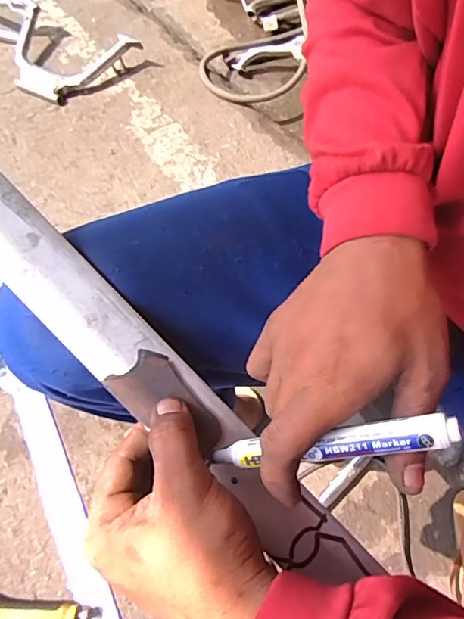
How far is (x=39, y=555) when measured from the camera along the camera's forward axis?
2.225 ft

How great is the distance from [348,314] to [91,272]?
0.501 ft

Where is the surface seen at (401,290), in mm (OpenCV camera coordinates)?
(86, -10, 229)

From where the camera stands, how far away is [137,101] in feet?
3.394

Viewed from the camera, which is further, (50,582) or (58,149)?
(58,149)

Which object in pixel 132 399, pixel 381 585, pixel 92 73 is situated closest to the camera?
pixel 381 585

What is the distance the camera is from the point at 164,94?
1.042 meters

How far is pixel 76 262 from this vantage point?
0.291m

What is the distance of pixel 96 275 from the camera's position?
0.291m

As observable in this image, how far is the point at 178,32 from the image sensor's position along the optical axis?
3.966ft

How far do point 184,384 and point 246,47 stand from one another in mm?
1064

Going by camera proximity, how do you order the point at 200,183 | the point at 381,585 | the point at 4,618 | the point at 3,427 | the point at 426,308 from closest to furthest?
the point at 381,585 → the point at 426,308 → the point at 4,618 → the point at 3,427 → the point at 200,183

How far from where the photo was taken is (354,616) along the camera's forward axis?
192mm

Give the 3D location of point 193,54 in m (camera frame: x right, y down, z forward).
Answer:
(-0.076, -0.581, 1.112)

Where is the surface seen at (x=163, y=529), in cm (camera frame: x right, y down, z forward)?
(-2.8, 9.7, 21.7)

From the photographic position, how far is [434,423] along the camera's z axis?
8.02 inches

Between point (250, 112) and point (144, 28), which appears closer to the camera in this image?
point (250, 112)

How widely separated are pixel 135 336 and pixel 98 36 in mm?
1104

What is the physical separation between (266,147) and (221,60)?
34.6cm

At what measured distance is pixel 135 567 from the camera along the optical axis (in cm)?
21.8

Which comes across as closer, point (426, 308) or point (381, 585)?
point (381, 585)

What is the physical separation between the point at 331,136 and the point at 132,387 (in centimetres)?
18.6

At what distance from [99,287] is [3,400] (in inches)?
22.84
